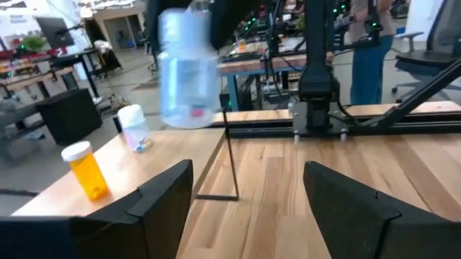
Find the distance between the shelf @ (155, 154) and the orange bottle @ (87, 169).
3.8 inches.
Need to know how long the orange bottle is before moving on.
2.6 inches.
